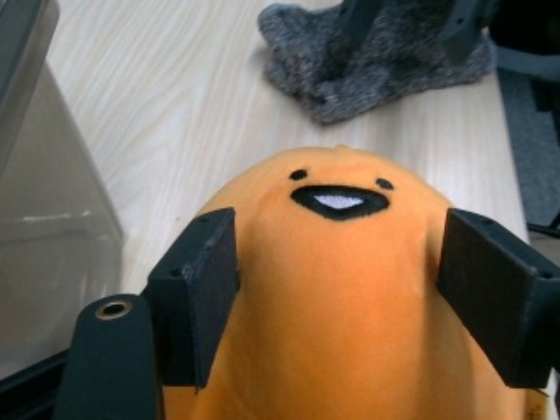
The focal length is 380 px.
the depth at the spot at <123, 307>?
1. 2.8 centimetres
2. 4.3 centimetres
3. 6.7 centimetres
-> 3
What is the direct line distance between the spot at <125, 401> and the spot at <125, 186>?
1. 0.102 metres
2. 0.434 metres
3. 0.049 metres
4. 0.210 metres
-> 4
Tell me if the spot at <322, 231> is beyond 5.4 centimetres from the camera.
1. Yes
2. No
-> 1
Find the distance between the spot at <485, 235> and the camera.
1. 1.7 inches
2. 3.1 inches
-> 2
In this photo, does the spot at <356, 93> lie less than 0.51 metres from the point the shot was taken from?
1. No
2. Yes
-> 2
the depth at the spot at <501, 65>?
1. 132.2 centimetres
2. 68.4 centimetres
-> 1
